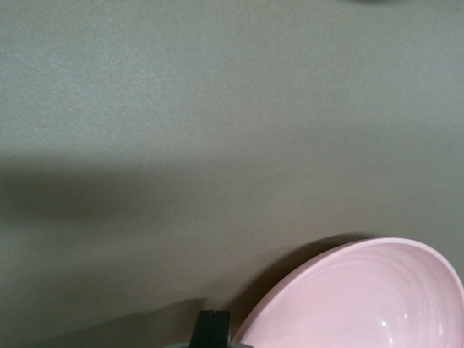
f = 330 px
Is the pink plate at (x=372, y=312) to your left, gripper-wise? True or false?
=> false
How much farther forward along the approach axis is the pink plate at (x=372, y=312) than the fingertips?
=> 0.059 metres
